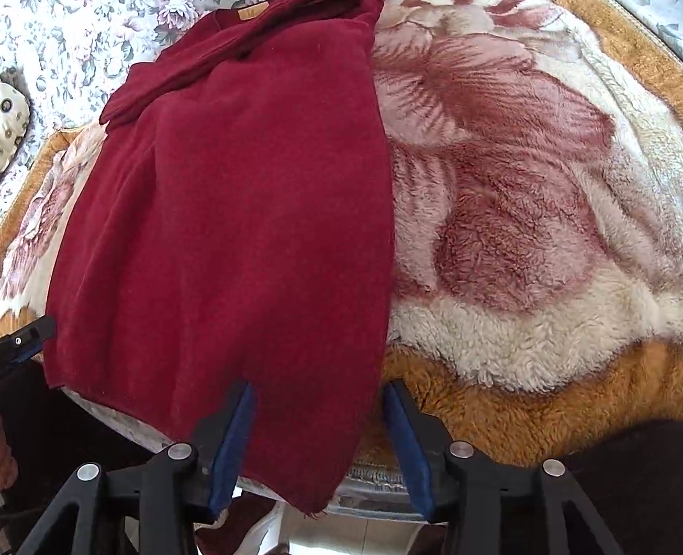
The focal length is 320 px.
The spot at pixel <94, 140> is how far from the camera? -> 376 mm.
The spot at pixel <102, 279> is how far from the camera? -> 176 mm.
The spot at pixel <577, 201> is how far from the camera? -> 106 mm.
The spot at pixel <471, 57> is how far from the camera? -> 158 mm.
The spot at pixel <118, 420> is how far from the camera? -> 196 mm.
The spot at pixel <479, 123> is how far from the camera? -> 133 mm.
